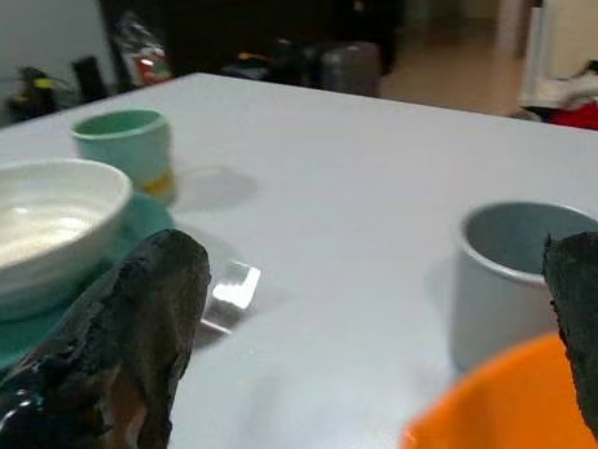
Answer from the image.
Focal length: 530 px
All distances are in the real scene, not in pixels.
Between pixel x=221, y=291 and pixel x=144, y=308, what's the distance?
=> 274 millimetres
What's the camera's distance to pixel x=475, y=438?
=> 176 millimetres
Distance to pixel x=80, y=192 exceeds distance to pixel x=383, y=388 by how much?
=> 113 millimetres
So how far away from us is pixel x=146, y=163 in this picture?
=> 448 millimetres
